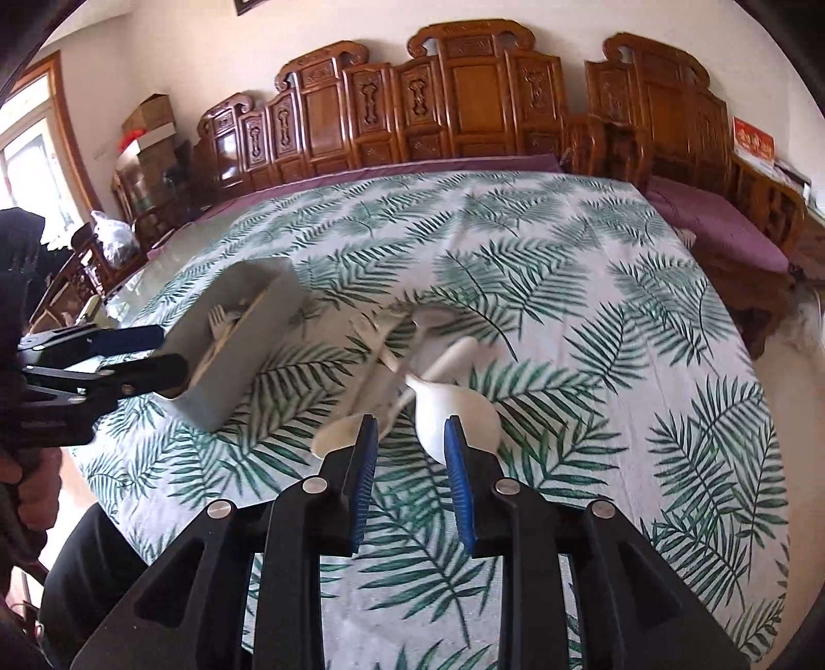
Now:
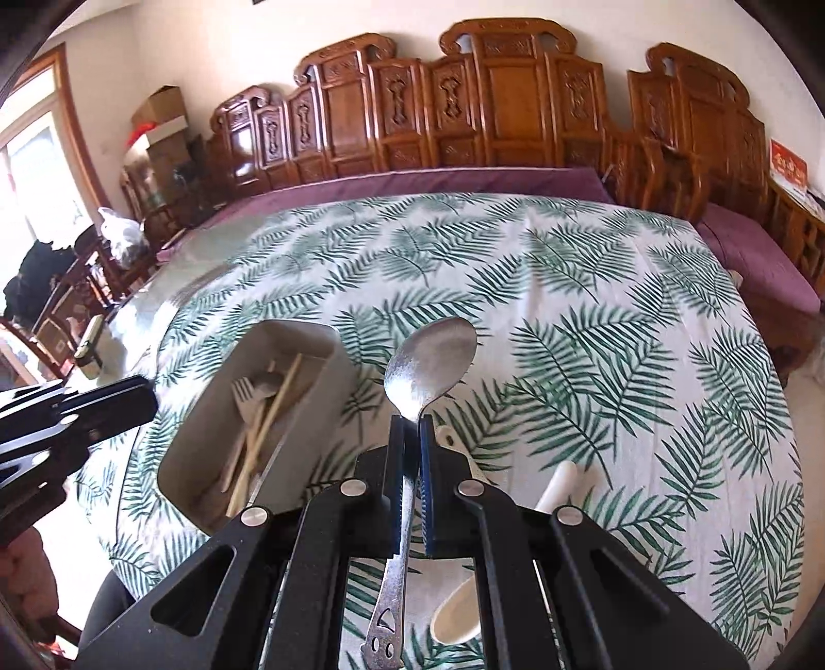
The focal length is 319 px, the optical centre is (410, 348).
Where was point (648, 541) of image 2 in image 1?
[561, 407]
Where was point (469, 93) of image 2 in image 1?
[435, 92]
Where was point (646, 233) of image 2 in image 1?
[581, 191]
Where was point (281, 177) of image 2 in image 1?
[263, 178]
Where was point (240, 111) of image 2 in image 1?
[225, 117]
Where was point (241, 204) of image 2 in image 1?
[226, 205]
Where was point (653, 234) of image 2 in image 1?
[588, 192]
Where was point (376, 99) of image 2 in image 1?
[350, 101]
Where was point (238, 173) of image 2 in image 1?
[224, 176]
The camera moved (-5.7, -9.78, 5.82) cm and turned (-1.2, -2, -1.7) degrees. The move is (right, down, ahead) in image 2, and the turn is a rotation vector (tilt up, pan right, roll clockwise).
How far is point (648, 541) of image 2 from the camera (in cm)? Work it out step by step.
In image 1: (561, 407)
Lens distortion: too large to triangulate
Estimated depth ≈ 14.8 cm
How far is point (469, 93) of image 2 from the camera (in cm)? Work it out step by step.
In image 1: (435, 92)
Lens distortion: too large to triangulate
Estimated depth ≈ 89.4 cm
